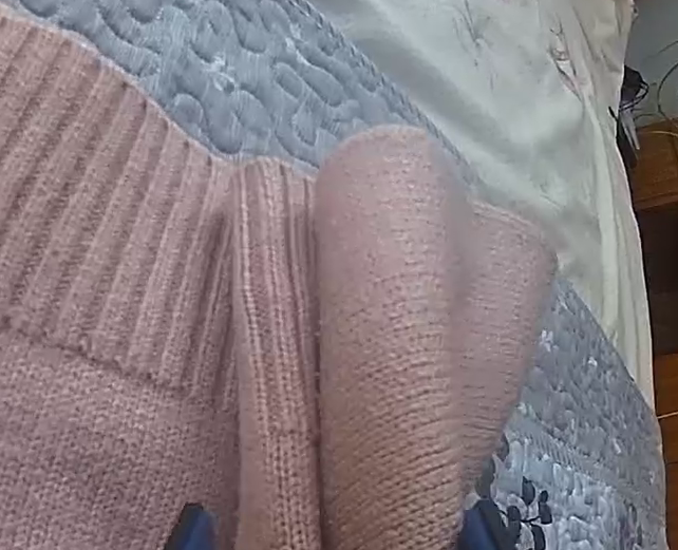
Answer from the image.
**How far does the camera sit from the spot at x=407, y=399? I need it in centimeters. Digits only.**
14.0

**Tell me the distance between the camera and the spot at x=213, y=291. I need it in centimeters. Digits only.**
17.0

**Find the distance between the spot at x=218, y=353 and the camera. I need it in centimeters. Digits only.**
16.6

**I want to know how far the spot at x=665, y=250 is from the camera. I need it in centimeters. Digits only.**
196.5

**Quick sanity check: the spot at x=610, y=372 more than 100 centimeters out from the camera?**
no

